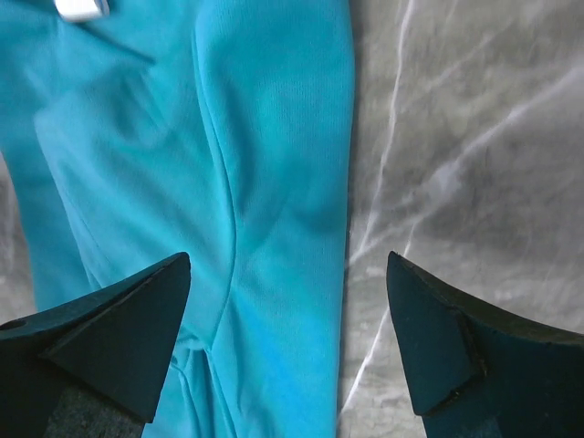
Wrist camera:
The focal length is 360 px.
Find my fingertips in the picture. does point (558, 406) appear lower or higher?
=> lower
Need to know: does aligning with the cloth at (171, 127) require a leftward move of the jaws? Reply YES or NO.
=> YES
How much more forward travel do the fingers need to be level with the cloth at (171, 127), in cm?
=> 5.7
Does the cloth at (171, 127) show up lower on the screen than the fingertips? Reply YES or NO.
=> NO
